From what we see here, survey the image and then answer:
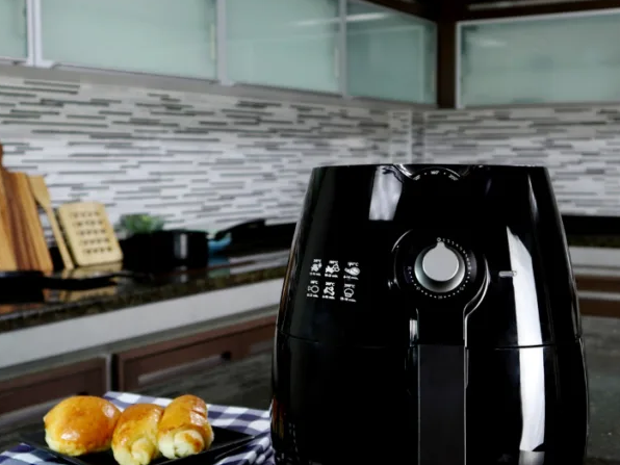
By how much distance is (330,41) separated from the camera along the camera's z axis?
11.6 feet

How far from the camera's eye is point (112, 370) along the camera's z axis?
7.39ft

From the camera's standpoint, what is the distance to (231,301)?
2675 mm

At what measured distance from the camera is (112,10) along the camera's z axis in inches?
102

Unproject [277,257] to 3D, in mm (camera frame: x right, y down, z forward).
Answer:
(-116, 88, 3147)

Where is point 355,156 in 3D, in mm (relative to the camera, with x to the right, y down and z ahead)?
(223, -375, 4459)

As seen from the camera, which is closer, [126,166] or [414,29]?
[126,166]

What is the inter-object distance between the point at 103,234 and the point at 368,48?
1.49 m

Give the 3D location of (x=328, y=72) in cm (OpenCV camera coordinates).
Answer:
(7, -63, 352)

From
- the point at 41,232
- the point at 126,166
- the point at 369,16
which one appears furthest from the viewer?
the point at 369,16

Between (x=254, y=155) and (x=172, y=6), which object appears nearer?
(x=172, y=6)

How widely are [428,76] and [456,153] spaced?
22.2 inches

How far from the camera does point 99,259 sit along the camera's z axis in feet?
9.39

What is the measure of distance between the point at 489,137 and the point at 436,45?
575 millimetres

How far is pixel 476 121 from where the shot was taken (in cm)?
458

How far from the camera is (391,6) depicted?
12.9ft

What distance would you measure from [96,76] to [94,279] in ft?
2.07

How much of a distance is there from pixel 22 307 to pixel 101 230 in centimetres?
90

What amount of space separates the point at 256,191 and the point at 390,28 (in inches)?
36.4

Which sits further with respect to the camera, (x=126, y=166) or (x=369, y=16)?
(x=369, y=16)

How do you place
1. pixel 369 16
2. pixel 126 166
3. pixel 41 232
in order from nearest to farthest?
pixel 41 232 < pixel 126 166 < pixel 369 16

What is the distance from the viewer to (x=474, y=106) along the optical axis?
14.0ft

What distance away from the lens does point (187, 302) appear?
2.49 m
